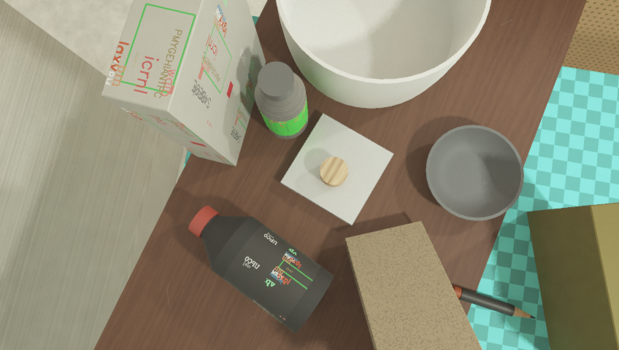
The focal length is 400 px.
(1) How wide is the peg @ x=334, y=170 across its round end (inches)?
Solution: 1.1
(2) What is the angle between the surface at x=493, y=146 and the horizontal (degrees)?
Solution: 47
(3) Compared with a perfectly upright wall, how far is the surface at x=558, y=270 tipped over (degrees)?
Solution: 0
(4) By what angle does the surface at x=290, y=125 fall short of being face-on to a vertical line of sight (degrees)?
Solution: 90
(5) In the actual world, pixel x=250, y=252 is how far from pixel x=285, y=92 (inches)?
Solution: 5.7
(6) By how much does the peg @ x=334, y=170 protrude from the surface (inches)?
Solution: 0.8
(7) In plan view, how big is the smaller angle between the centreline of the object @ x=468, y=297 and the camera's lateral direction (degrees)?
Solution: 18
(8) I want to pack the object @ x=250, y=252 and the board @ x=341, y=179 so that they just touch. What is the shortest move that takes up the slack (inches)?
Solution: 1.8
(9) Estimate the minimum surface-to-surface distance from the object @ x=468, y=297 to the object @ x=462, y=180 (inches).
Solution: 2.7
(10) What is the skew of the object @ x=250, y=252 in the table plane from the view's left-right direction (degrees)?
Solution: 36
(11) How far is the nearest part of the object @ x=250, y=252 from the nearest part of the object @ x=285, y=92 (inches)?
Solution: 3.5
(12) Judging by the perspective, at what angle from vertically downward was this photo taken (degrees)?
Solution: 9
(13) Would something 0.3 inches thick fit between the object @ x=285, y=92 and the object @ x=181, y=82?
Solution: Yes
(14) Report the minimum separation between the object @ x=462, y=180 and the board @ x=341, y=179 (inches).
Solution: 1.4
